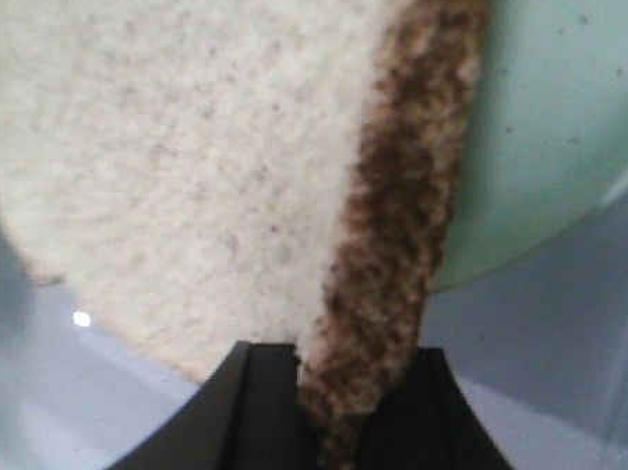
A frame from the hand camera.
### Between the spot at pixel <606, 456> and the spot at pixel <91, 356>, which is further from where the shot was taken?
Options: the spot at pixel <606, 456> | the spot at pixel <91, 356>
the spot at pixel <91, 356>

### Between the spot at pixel <309, 463> and the spot at pixel <166, 207>, which is further from where the shot was taken?
Options: the spot at pixel <309, 463> | the spot at pixel <166, 207>
the spot at pixel <166, 207>

### Between the spot at pixel <593, 31> and the spot at pixel <547, 455>, which is further from where the shot was taken?
Options: the spot at pixel <593, 31> | the spot at pixel <547, 455>
the spot at pixel <547, 455>

### From this vantage point, how far off is the spot at pixel <610, 159>?
Options: 1 cm | 2 cm | 5 cm | 11 cm
11 cm

### Calculate the distance from the spot at pixel <309, 463> to the spot at pixel <610, 159>.
Options: 2 cm | 7 cm | 14 cm | 3 cm
7 cm

### Compute the norm of the vector from the spot at pixel <166, 207> to the spot at pixel <91, 356>.
Options: 5 cm | 12 cm | 3 cm
12 cm

### Distance between the spot at pixel <606, 456> and the spot at pixel <547, 455> please
Use cm. A rough figure will do.
1 cm

